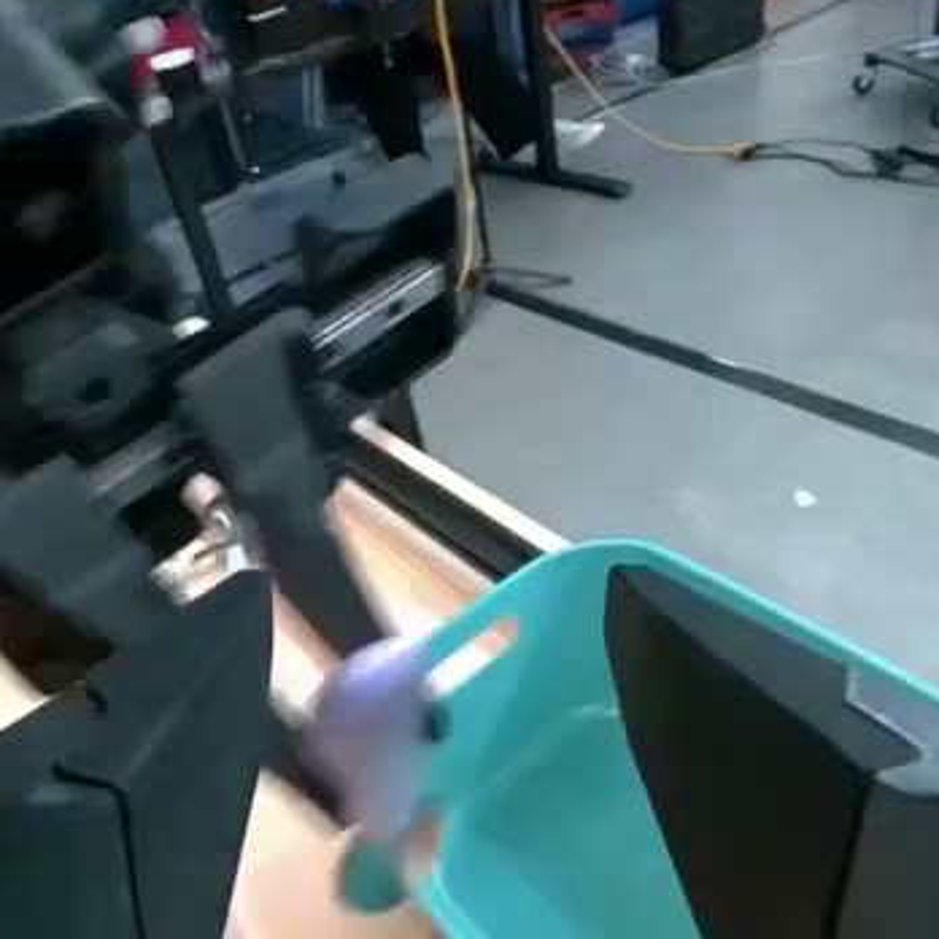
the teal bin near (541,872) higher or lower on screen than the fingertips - lower
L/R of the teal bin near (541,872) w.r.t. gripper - right
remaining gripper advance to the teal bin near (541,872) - 0.143 metres
